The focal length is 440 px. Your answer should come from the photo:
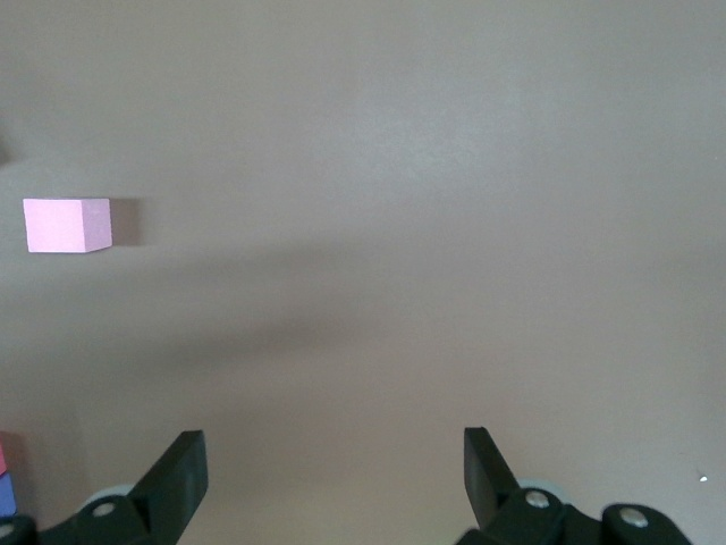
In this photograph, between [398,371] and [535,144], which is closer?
[535,144]

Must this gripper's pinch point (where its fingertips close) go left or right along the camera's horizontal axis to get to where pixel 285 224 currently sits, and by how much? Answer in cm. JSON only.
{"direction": "left", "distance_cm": 8.9}

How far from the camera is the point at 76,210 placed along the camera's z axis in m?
0.475

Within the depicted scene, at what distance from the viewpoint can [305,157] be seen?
0.534 metres

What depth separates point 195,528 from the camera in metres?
0.617

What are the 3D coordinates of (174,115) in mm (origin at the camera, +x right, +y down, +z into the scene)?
(-228, -189, 519)

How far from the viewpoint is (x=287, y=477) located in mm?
608

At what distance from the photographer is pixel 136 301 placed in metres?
0.557

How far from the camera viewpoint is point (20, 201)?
20.88 inches

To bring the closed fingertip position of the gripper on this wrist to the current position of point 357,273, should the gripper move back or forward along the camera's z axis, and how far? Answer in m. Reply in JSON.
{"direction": "forward", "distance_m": 0.397}

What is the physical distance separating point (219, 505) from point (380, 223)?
17.85 inches

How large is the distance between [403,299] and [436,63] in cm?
29.0

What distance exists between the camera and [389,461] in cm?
60.9

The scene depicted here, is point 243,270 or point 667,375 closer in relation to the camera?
point 243,270

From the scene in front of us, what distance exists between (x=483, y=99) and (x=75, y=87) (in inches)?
19.05

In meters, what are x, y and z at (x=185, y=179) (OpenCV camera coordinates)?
(-0.220, -0.115, 0.533)

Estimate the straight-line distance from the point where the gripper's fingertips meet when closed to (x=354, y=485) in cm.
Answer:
50.8

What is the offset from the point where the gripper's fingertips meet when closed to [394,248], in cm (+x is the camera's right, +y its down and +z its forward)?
(4.7, -9.3, 39.3)

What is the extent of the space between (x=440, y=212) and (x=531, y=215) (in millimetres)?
116

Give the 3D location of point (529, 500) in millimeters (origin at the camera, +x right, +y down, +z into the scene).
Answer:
(39, 54, 104)

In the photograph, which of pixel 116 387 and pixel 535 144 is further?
pixel 116 387

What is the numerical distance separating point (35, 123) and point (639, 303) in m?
0.790

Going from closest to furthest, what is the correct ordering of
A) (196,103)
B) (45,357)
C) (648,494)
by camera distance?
(196,103) → (45,357) → (648,494)

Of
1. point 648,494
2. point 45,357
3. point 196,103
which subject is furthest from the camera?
point 648,494

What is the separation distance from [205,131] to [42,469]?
0.509m

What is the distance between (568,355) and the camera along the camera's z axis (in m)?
0.591

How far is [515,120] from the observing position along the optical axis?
0.535 m
